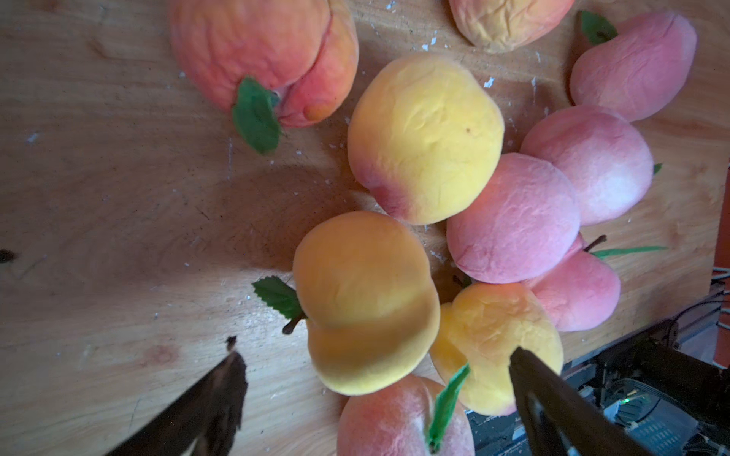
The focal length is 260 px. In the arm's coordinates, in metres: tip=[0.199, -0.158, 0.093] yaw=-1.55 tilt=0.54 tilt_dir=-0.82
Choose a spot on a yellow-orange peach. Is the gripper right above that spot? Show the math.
Yellow-orange peach: pixel (368, 300)
Where the gripper would land: (360, 352)
Error right in the picture ≈ 0.004 m
Error up in the picture ≈ 0.019 m
Picture right, in the arm's axes = (cos(yaw), sin(yaw)) = (cos(-1.55), sin(-1.55)) = (0.021, -1.000)
Picture up, in the arm's axes = (-sin(yaw), cos(yaw)) = (1.000, 0.021)
Move = error right × picture right + error up × picture up = 0.004 × (0.021, -1.000) + 0.019 × (1.000, 0.021) = (0.019, -0.004) m
New position = tip + move = (0.199, -0.158) + (0.019, -0.004) = (0.218, -0.162) m
Length of the move = √(0.019² + (-0.004)²) = 0.019 m
Lined up (within 0.02 m)? 0.019 < 0.02, so yes
